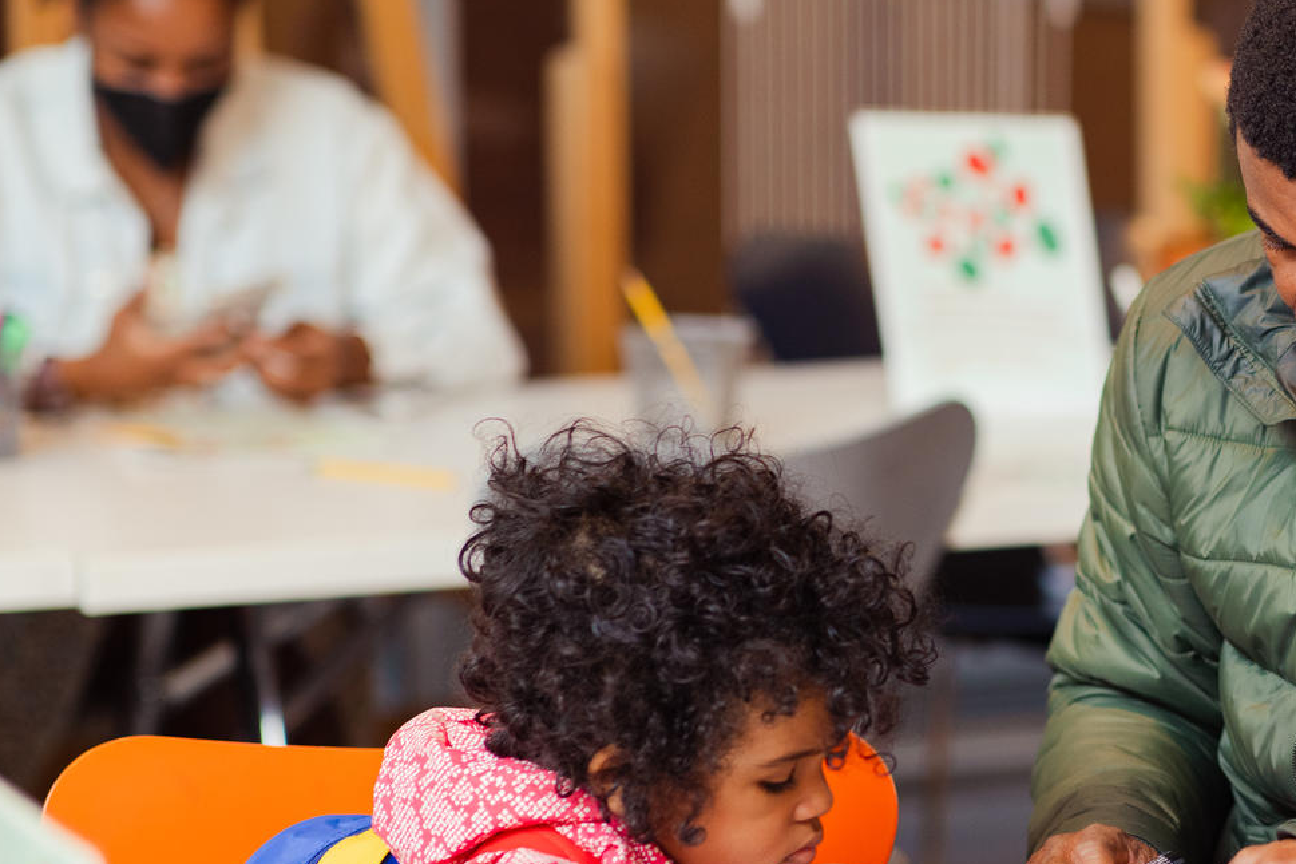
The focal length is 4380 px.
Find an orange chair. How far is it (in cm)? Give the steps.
Position in the image: (266, 792)
Edges: (50, 816), (892, 792)
Size in pixels = √((892 - 50)² + (816 - 792)²) = 842 px
Physical size ≈ 43.4 cm
Depth = focal length × physical size / size in pixels = 4380 × 43.4 / 842 = 225.8 cm
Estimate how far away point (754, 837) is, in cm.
216.7
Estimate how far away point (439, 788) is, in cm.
211.5
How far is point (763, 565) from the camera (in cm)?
216.4
